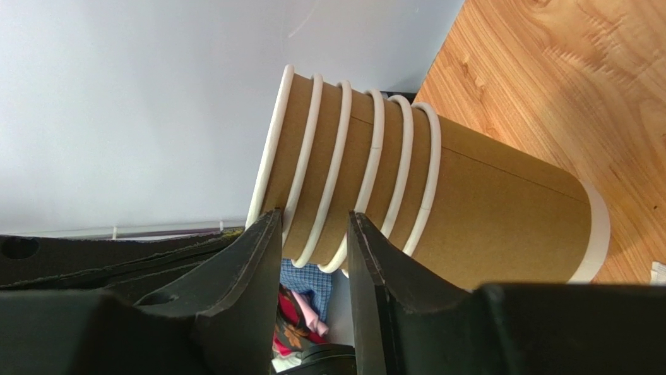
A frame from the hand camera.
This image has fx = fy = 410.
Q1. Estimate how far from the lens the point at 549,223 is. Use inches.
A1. 7.5 in

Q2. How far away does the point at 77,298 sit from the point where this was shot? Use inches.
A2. 1.3 in

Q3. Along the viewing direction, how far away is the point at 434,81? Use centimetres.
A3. 36.4 cm

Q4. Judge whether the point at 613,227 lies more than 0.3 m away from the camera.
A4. no

